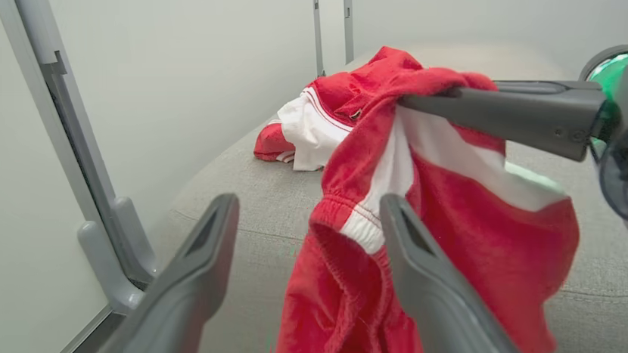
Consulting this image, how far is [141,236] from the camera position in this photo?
2.316 ft

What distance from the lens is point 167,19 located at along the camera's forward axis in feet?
2.372

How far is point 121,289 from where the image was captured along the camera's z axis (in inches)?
25.86

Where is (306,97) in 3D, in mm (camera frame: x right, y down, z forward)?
(-9, -84, 394)

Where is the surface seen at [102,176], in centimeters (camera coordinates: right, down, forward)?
(-35.5, 0.0, 62.0)

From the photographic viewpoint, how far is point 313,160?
16.25 inches

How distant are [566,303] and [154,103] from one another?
2.320ft

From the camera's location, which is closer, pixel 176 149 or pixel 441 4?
pixel 176 149

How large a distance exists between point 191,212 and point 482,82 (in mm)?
353

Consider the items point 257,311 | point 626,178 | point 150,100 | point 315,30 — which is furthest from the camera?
point 315,30

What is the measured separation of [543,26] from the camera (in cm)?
110.8

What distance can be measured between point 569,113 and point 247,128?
0.960 m

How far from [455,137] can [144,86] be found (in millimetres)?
660

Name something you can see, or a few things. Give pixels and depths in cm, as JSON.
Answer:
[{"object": "hanging garment", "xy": [442, 220], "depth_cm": 17.9}]

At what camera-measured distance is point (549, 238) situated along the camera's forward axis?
159 millimetres

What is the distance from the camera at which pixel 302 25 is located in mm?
1315

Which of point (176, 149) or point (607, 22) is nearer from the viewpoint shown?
point (176, 149)

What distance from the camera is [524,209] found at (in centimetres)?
15.9
